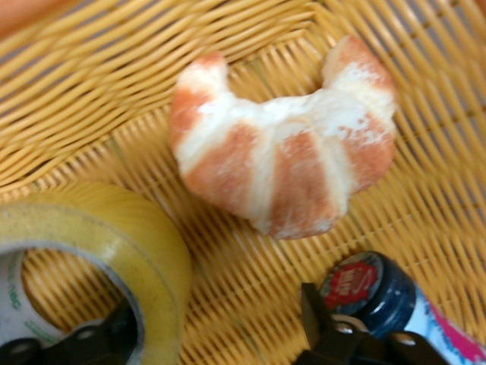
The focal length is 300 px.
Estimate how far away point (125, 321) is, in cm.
12.3
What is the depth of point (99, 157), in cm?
15.6
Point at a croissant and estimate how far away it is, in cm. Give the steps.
Position in the image: (285, 152)
Opposite edges: (174, 156), (394, 127)
Apparent span = √((394 − 174)² + (156 − 127)²) = 222 px
True span ≈ 9.3 cm
Depth = focal length × true span ÷ apparent span = 300 × 9.3 ÷ 222 = 12.6 cm
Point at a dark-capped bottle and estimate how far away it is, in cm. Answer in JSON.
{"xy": [372, 292], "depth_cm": 13.7}
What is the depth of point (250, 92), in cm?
15.0
